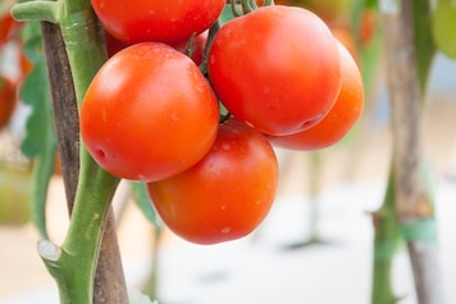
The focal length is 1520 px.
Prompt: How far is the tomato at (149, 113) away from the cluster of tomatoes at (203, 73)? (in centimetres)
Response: 4.7 centimetres.

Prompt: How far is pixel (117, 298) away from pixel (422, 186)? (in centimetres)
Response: 41.0 centimetres.

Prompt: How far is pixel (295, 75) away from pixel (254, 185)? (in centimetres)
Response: 5.7 centimetres.

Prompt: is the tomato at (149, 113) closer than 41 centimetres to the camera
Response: No.

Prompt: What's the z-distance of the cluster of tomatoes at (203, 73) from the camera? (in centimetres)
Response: 69.3 centimetres.

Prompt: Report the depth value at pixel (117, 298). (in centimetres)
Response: 71.4 centimetres.

